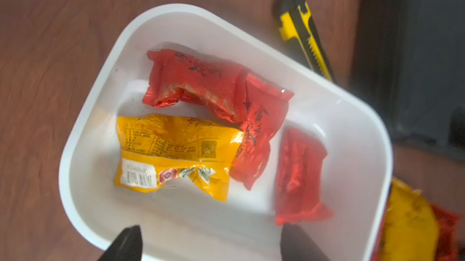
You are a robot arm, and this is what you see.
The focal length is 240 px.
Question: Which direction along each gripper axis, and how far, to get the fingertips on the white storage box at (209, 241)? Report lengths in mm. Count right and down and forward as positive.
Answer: -3, 116, 75

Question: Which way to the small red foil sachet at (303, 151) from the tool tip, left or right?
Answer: right

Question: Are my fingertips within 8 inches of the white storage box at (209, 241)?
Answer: yes

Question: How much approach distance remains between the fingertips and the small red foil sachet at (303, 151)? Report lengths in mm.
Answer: 132

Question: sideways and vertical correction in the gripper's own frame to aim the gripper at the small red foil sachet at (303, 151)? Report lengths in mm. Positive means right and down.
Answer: 91, 69

